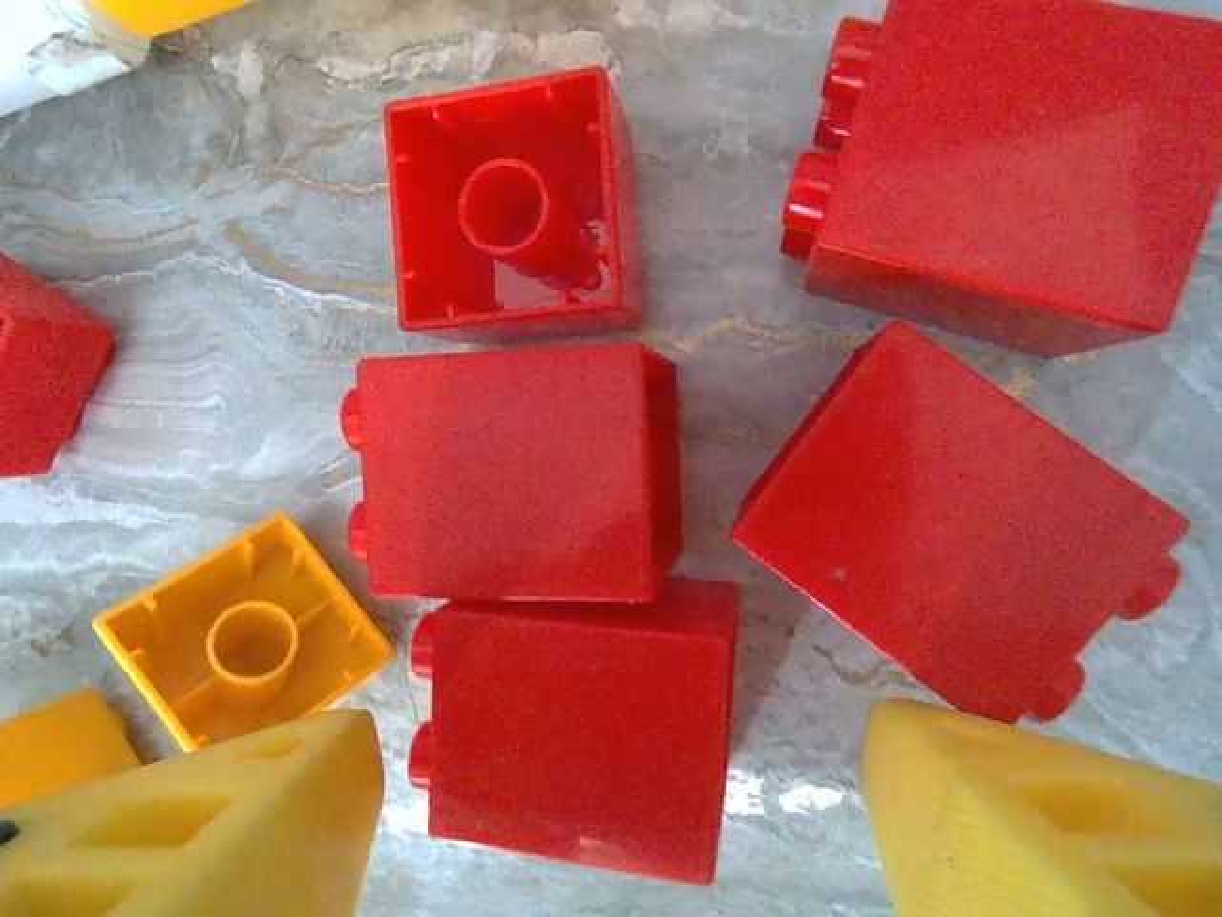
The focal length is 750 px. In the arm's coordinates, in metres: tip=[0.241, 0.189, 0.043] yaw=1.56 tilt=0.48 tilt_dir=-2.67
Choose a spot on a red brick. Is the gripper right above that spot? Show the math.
Red brick: at (573, 736)
Going straight down, the gripper lands at: (622, 741)
Error right in the image ≈ -0.006 m
Error up in the image ≈ 0.001 m
Image right, in the arm's axes = (cos(yaw), sin(yaw)) = (cos(1.56), sin(1.56)) = (0.011, 1.000)
Image up, in the arm's axes = (-sin(yaw), cos(yaw)) = (-1.000, 0.011)
Move = error right * image right + error up * image up = -0.006 * (0.011, 1.000) + 0.001 * (-1.000, 0.011) = (-0.001, -0.006) m
Goal = tip + move = (0.241, 0.189) + (-0.001, -0.006) = (0.240, 0.183) m
Distance to move = sqrt((-0.001)^2 + (-0.006)^2) = 0.006 m
Lined up (within 0.02 m)? 0.006 < 0.02, so yes
